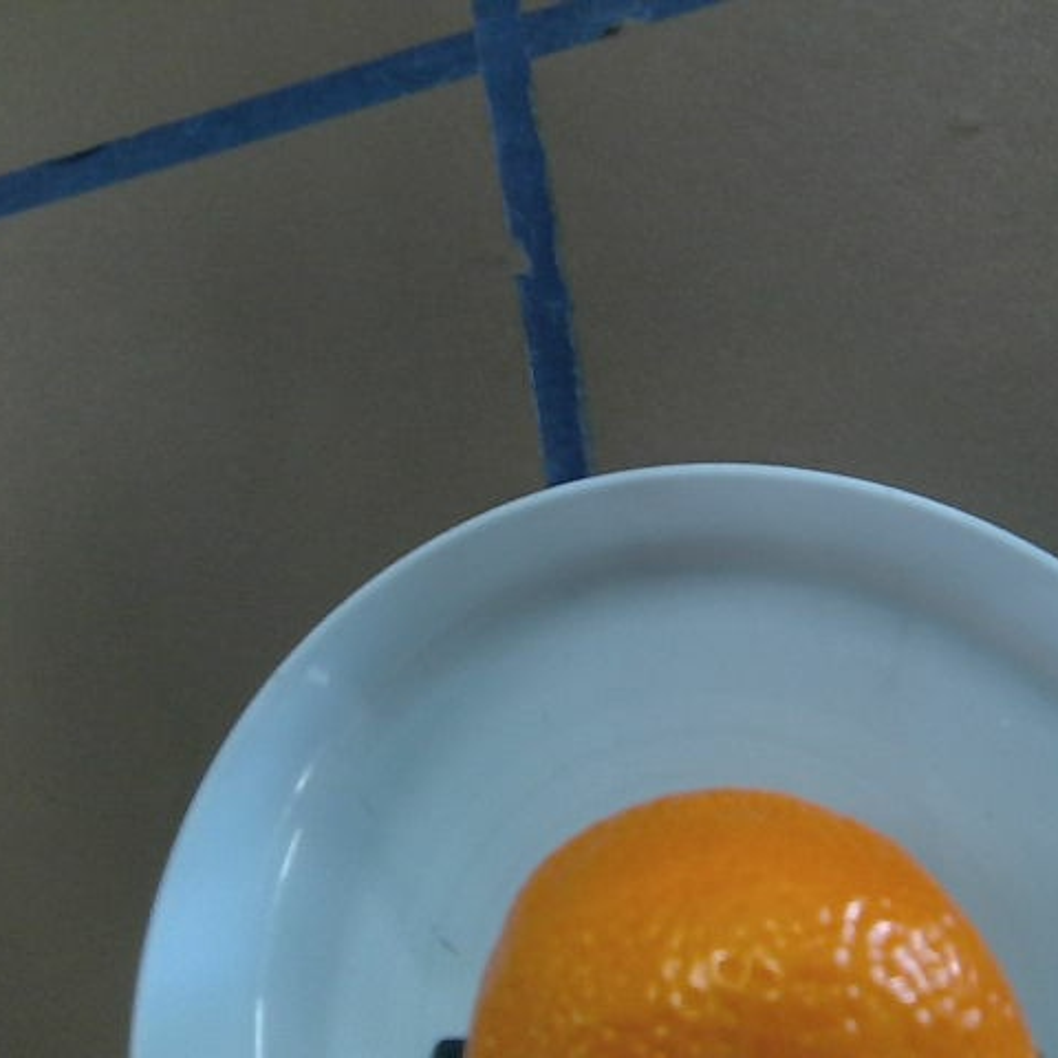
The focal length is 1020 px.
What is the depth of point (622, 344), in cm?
18.9
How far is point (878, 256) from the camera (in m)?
0.181
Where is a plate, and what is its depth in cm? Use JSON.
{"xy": [616, 640], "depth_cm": 17.8}
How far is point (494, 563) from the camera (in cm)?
17.2
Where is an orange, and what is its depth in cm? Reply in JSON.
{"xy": [715, 924], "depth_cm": 12.2}
